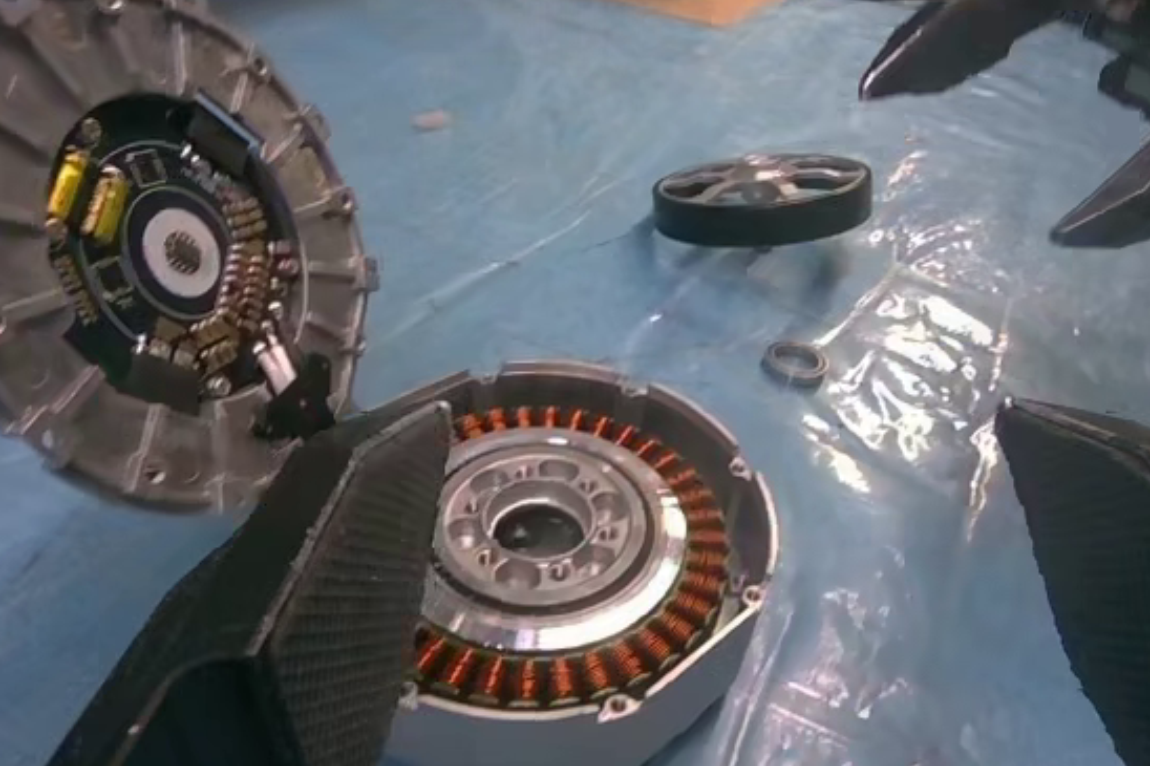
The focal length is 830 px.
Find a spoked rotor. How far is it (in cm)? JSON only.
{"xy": [760, 198], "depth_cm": 29.6}
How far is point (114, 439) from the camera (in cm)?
12.8
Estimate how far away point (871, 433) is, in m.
0.256
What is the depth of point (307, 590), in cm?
6.5
